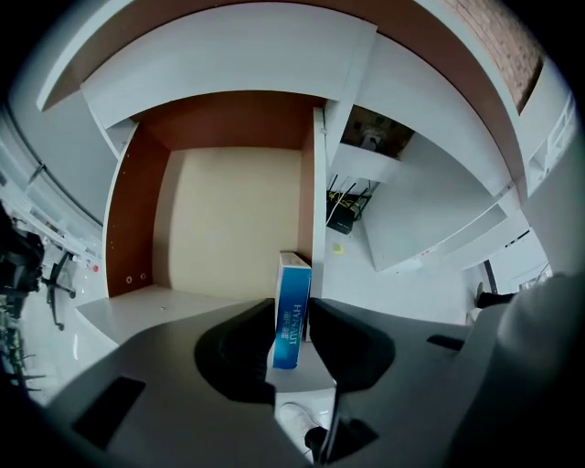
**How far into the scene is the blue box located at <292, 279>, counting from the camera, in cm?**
That's 9.4 centimeters.

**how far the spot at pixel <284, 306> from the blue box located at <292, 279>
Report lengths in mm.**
About 21 millimeters apart.

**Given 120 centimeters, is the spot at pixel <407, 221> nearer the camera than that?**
yes

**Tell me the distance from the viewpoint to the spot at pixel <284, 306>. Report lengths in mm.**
The depth is 92 millimeters.

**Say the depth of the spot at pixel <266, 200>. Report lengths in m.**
Estimated at 0.233 meters.

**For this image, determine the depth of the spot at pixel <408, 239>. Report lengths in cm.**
52.3 centimeters, roughly.

